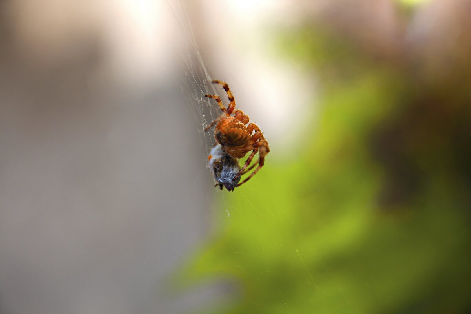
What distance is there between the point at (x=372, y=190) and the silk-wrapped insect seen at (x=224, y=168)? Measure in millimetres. 42 millimetres.
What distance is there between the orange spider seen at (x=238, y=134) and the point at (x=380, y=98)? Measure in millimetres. 43 millimetres.
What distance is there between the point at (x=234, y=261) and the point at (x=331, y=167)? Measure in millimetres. 33 millimetres.
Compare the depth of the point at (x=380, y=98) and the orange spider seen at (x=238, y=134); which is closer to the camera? The orange spider seen at (x=238, y=134).
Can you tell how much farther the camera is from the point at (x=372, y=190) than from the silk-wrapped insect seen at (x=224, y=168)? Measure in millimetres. 21 millimetres.
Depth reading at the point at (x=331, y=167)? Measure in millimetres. 100 millimetres.
